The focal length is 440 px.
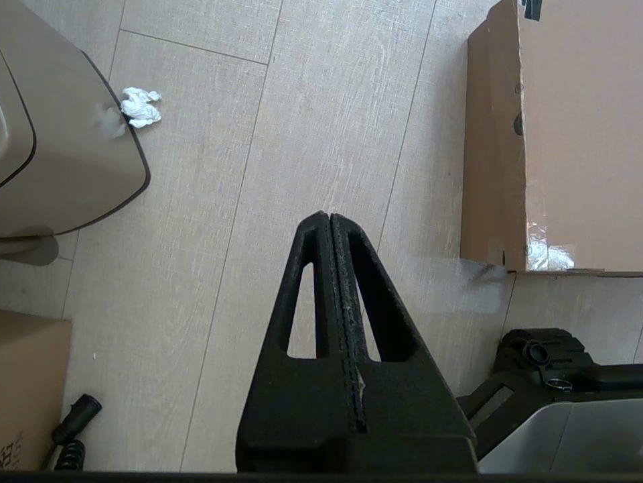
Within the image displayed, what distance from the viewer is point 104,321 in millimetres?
645

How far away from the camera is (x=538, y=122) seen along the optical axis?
508 mm

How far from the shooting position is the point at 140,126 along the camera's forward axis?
0.62 meters

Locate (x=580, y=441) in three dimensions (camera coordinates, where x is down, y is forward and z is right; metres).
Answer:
(0.194, 0.432, 0.251)

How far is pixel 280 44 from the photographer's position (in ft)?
2.12

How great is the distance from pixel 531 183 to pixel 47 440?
0.75 m

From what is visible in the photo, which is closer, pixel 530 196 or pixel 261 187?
pixel 530 196

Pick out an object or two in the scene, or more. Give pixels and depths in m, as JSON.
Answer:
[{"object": "shoebox", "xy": [613, 135], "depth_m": 0.515}]

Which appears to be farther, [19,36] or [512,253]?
[512,253]

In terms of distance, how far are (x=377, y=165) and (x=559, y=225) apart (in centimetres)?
26.6

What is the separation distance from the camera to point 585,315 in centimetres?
69.6

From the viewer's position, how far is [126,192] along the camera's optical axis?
0.59m

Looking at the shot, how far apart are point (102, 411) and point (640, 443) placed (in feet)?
2.28

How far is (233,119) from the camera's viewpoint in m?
0.65

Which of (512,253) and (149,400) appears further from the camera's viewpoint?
(149,400)

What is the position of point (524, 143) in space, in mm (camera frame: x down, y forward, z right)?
(-111, 505, 228)

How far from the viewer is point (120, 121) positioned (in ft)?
1.95

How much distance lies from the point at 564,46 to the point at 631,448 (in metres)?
0.44
